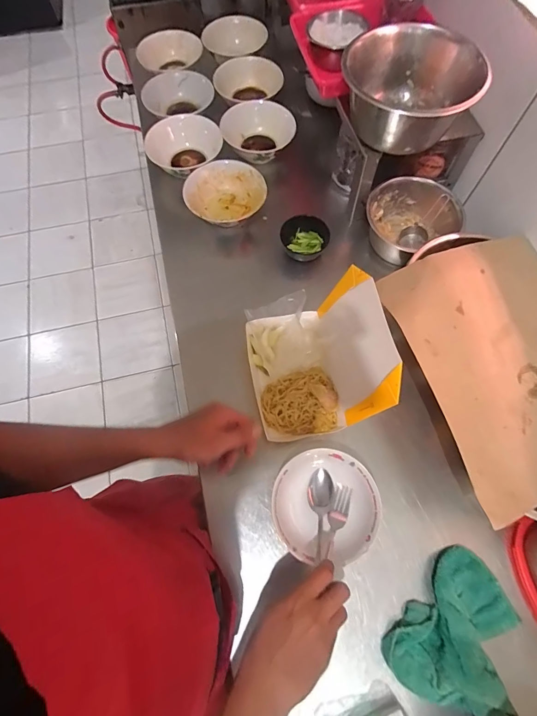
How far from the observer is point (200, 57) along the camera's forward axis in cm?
84.4

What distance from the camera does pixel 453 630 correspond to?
445 millimetres

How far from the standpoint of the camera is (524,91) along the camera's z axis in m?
0.524

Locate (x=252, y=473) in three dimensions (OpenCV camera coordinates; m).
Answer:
(-0.027, 0.187, 0.572)

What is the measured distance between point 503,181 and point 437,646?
71.4 cm

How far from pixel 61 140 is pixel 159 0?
51.46 inches

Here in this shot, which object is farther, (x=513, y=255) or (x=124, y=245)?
(x=124, y=245)

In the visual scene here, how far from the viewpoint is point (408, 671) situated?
44.0 cm

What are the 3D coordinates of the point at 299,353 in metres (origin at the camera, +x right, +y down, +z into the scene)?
(0.051, -0.008, 0.585)

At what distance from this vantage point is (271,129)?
2.520 feet

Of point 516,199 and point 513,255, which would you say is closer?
point 513,255

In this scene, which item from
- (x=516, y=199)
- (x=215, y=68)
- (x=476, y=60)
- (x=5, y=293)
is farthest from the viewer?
(x=5, y=293)

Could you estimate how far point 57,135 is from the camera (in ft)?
6.863

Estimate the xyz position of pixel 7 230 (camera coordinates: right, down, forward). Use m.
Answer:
(-1.367, -0.666, 1.843)

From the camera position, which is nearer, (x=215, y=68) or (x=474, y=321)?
(x=474, y=321)

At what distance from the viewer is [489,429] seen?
0.458m

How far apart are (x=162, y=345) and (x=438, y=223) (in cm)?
118.6

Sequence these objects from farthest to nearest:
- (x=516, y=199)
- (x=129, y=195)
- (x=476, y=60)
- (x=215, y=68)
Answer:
(x=129, y=195), (x=215, y=68), (x=516, y=199), (x=476, y=60)

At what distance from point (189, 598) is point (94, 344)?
1.438 metres

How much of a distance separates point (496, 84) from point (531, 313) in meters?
0.375

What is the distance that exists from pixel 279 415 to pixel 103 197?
6.391 ft

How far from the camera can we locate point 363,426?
589 mm

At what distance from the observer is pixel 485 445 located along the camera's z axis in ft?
1.468
